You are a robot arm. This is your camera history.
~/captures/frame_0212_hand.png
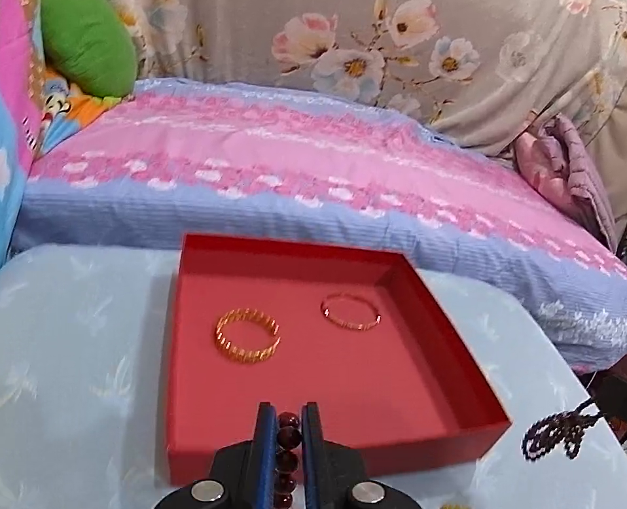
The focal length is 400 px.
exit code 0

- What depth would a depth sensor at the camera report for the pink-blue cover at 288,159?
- That's 68.7 centimetres.
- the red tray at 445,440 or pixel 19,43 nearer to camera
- Pretty sure it's the red tray at 445,440.
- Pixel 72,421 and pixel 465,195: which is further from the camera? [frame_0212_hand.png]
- Probably pixel 465,195.
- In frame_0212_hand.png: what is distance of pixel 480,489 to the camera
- About 25.4 centimetres from the camera.
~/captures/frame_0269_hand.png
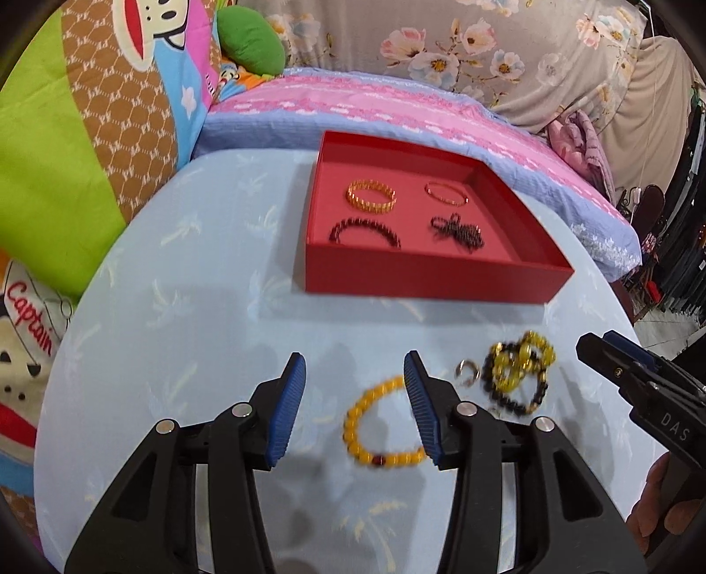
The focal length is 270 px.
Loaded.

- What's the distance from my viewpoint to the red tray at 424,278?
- Approximately 18.8 centimetres.
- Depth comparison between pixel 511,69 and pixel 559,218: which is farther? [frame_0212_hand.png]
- Probably pixel 511,69.
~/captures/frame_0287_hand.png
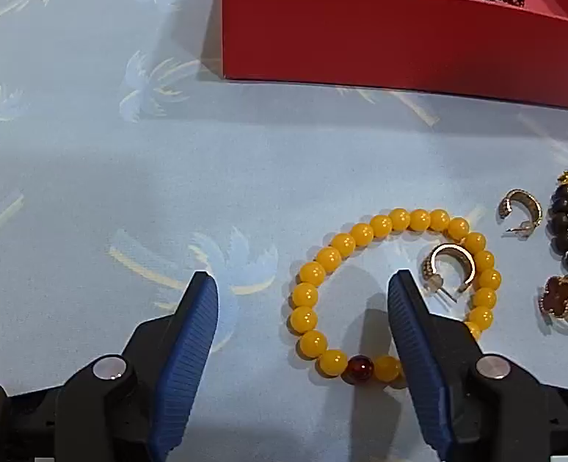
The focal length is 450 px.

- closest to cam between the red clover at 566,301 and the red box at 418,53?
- Going with the red clover.
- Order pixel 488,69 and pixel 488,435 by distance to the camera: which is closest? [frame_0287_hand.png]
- Going with pixel 488,435.
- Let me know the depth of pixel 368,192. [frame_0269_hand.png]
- Maybe 30.5 centimetres.
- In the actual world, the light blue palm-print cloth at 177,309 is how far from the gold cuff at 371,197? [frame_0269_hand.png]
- Approximately 23.2 centimetres.
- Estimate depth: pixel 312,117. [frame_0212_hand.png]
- 102.2 centimetres, roughly.
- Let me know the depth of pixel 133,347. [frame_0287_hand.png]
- Maybe 8.9 centimetres.
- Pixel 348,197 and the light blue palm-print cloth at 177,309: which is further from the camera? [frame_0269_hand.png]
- Pixel 348,197 lies farther out.
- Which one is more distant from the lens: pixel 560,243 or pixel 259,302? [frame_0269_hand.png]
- Pixel 560,243 is the farther one.
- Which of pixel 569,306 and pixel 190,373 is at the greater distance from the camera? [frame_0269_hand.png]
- I think pixel 569,306.
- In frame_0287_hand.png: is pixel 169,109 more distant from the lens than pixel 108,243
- yes
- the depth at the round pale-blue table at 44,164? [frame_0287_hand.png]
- The camera is 14.7 centimetres from the round pale-blue table at 44,164.
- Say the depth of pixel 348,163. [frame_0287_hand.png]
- Approximately 16.0 centimetres.
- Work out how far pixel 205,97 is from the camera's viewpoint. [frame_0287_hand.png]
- 17.2 centimetres, roughly.
